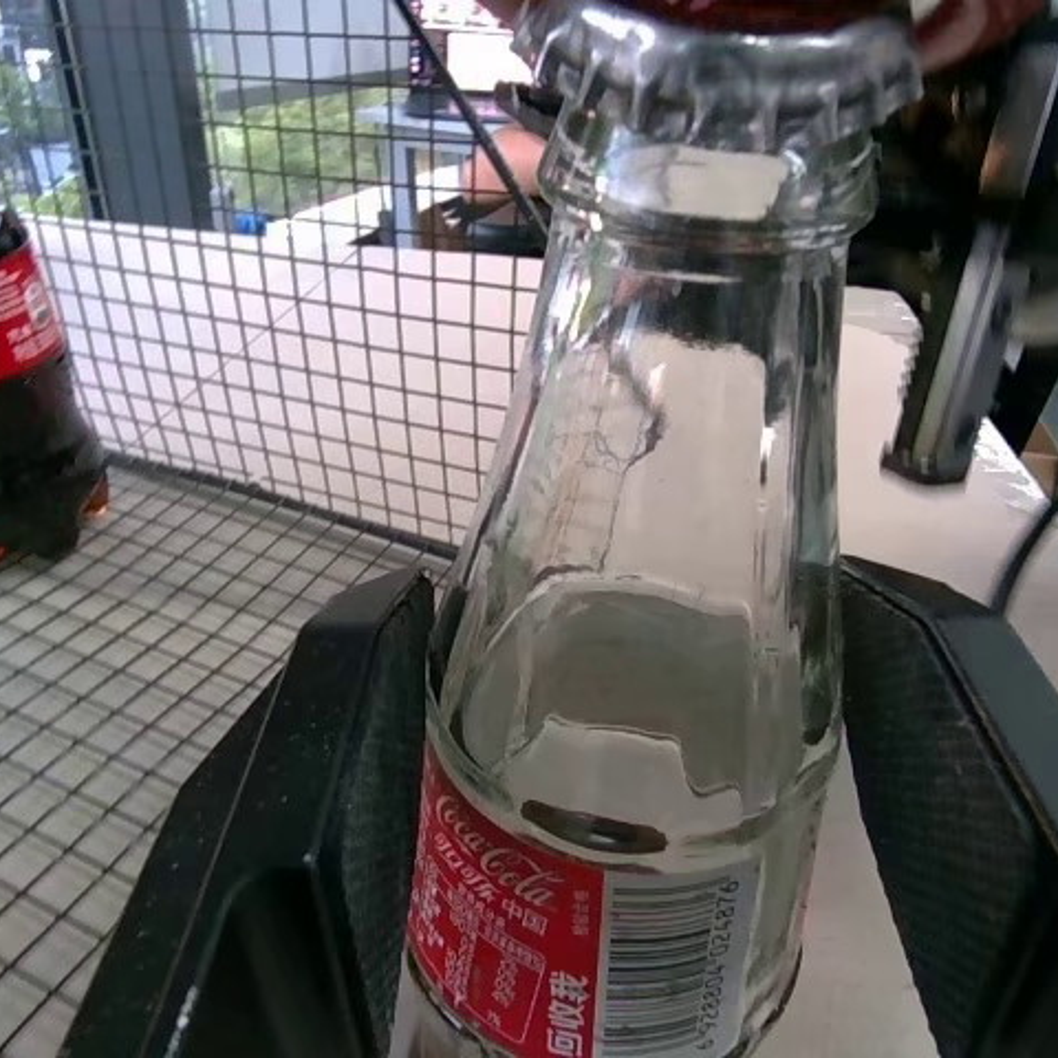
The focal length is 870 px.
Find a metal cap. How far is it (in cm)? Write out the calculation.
Position in the image: (761, 93)
Edges: (536, 68), (917, 91)
Span in pixels = sqrt((917 - 536)^2 + (91 - 68)^2) = 382 px
Real span ≈ 3.3 cm
Depth = focal length * real span / span in pixels = 870 * 3.3 / 382 = 7.5 cm
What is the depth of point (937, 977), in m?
0.07
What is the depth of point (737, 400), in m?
0.08
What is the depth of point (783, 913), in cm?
9.6
